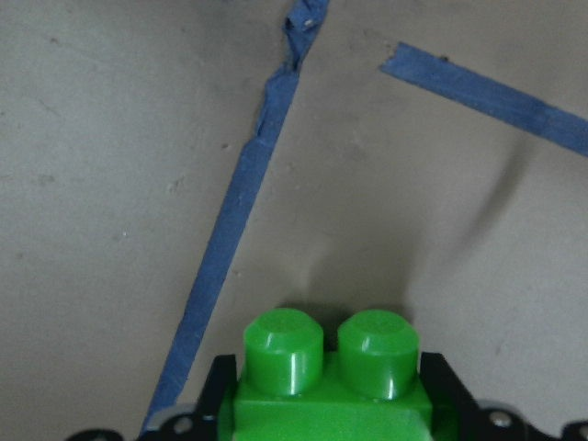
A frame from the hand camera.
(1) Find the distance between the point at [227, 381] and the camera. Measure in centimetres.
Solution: 13.3 centimetres
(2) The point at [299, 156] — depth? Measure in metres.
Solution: 0.141 metres
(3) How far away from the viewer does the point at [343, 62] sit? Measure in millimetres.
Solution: 132 millimetres
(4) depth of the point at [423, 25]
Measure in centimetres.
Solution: 12.8 centimetres
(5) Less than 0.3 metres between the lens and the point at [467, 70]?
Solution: yep
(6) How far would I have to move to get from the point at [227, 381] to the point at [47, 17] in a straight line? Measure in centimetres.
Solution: 12.9 centimetres
